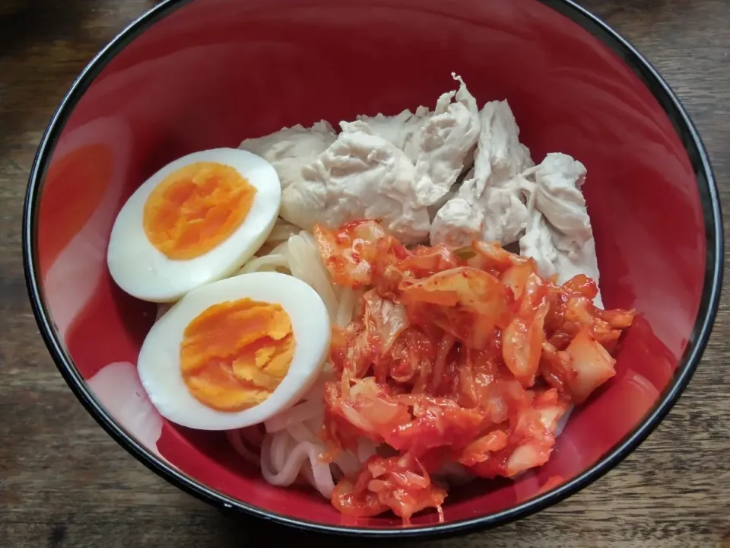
how far is it the shredded chicken breast seen at (292, 148) to the boiled egg half seen at (236, 351) -> 2.8 inches
Which is the far one, the spot at pixel (407, 74) or the kimchi seen at (453, 364)? -> the spot at pixel (407, 74)
Is the boiled egg half seen at (236, 351) nearer than 6.8 inches to the camera or not? -> no
How far away from the viewer does the cooked chicken piece seen at (560, 221) sit? -> 11.3 inches
What's the camera depth reading for the shredded chicken breast seen at (292, 148)? -> 12.0 inches
Camera-to-spot at pixel (0, 72) range? -> 13.5 inches
